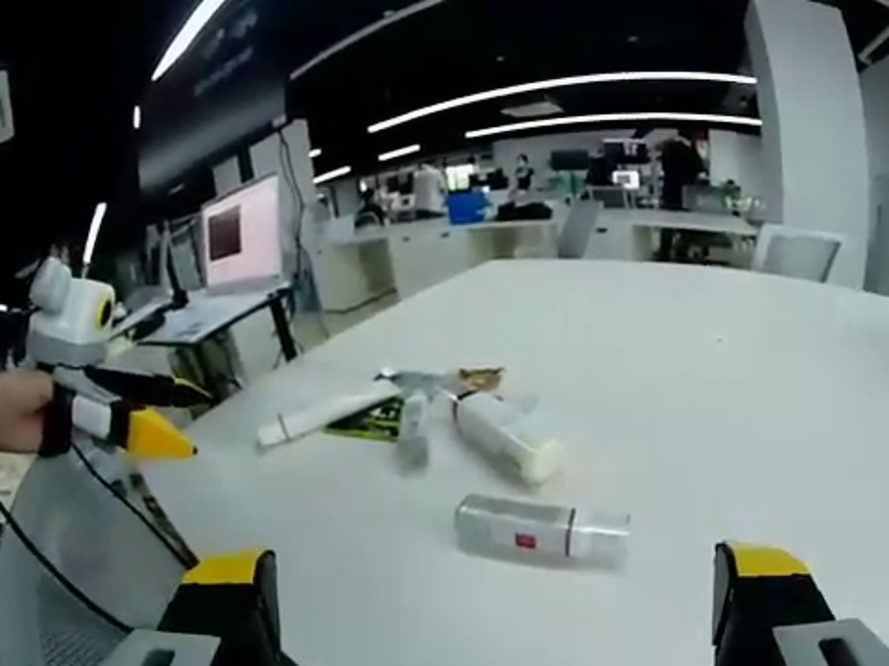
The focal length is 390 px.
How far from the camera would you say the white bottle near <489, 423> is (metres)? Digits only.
0.354
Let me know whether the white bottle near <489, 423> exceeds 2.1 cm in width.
Yes
